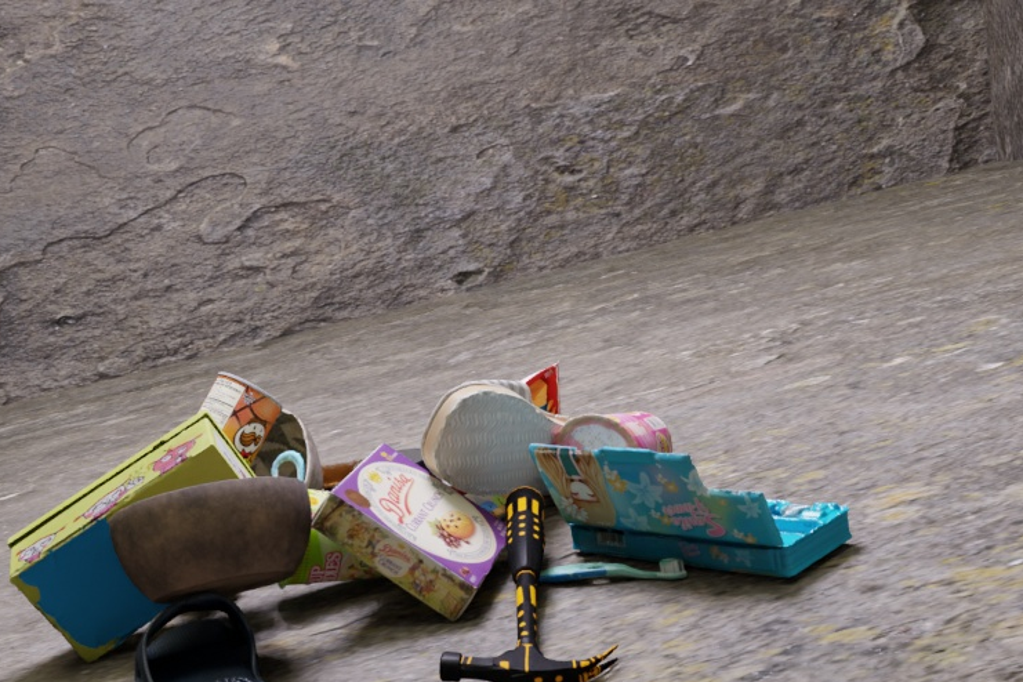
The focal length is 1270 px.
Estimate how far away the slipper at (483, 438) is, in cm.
122.5
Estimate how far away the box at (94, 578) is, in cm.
113.8
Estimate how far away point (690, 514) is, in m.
0.996
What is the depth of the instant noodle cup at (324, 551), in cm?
116.4
